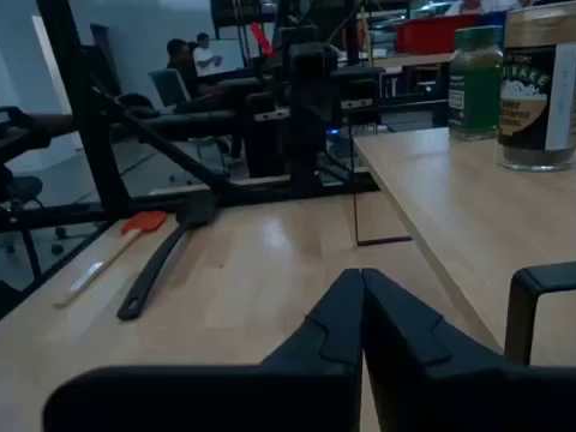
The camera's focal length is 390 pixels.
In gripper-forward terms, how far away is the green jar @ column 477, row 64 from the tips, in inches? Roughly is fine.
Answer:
approx. 13 inches
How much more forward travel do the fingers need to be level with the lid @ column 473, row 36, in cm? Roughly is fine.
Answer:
approx. 32 centimetres
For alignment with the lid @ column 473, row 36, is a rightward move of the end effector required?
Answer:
yep
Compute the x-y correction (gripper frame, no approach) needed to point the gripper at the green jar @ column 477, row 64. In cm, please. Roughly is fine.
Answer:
right by 14 centimetres, then up by 6 centimetres
